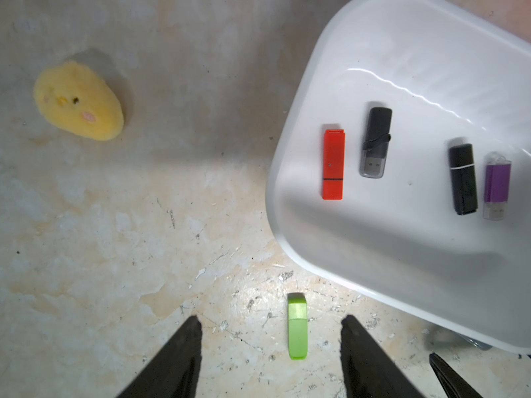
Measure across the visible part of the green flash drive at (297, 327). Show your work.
Physical size: about 6.0 cm
Edge pixels: (297, 293), (298, 359)
Size in pixels = sqrt((298 - 297)^2 + (359 - 293)^2) = 66 px
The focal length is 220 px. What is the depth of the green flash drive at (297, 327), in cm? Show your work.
Distance from the camera = focal length * physical size / size in pixels = 220 * 6.0 / 66 = 20.0 cm
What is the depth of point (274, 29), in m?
0.184
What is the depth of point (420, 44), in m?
0.145
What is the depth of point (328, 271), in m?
0.142
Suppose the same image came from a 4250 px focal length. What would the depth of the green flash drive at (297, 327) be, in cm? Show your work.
Distance from the camera = focal length * physical size / size in pixels = 4250 * 6.0 / 66 = 386.4 cm
